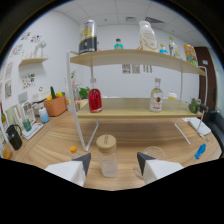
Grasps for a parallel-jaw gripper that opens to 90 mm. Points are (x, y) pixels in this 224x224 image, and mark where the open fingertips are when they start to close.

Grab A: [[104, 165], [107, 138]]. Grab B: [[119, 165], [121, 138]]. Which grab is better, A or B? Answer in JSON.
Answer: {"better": "A", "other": "slips"}

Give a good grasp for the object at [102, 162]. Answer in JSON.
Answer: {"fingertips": [[93, 152], [121, 149]]}

